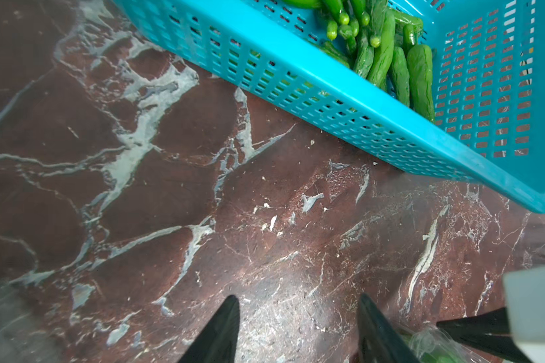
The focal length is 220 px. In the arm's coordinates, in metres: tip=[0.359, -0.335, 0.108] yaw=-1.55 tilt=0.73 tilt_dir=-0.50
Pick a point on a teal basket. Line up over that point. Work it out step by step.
Teal basket: pixel (494, 25)
Going straight down, the gripper lands at: (251, 262)
Offset right in the picture ~ 0.226 m
Offset up in the picture ~ 0.212 m
Picture right, in the arm's axes = (cos(yaw), sin(yaw)) = (cos(-1.55), sin(-1.55)) = (0.021, -1.000)
Picture up, in the arm's axes = (-sin(yaw), cos(yaw)) = (1.000, 0.021)
Move = offset right * picture right + offset up * picture up = 0.226 * (0.021, -1.000) + 0.212 * (1.000, 0.021) = (0.217, -0.222) m
Goal = tip + move = (0.359, -0.335) + (0.217, -0.222) = (0.576, -0.557) m
Length of the move = sqrt(0.217**2 + (-0.222)**2) = 0.310 m
Lined up to begin with (within 0.02 m)? 0.310 >= 0.02, so no
